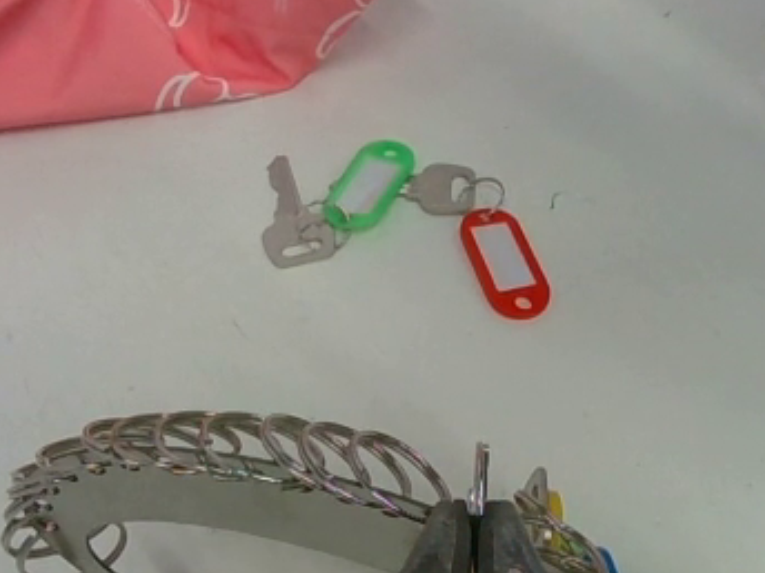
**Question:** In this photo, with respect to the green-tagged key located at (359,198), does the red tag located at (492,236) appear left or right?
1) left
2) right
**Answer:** 2

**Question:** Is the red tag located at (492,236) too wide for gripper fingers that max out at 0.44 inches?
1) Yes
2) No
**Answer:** 1

